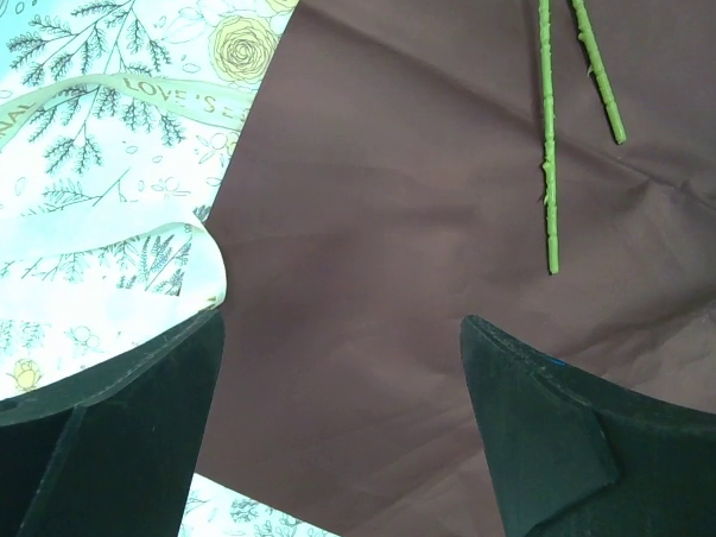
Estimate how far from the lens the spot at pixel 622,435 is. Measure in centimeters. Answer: 6.4 centimeters
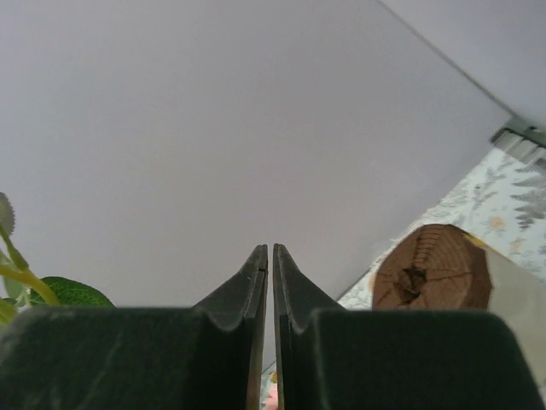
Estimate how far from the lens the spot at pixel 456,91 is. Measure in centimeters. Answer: 43.8 centimeters
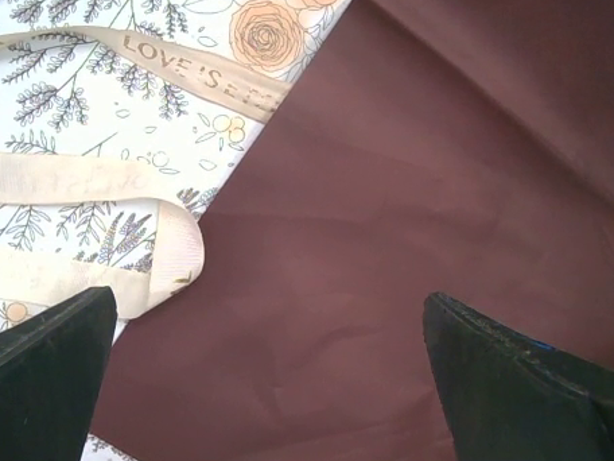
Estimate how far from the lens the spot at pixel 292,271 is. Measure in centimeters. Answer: 28.5 centimeters
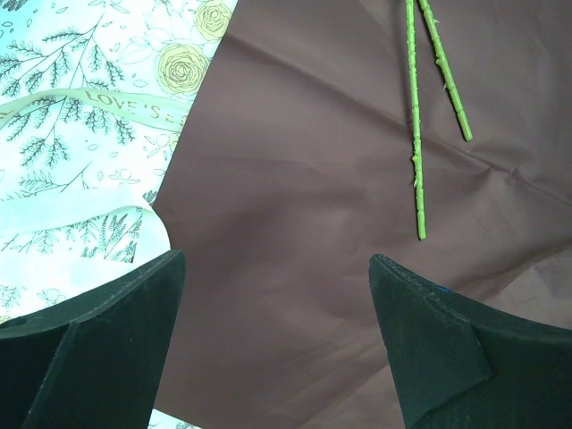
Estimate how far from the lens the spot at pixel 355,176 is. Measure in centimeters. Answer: 26.1 centimeters
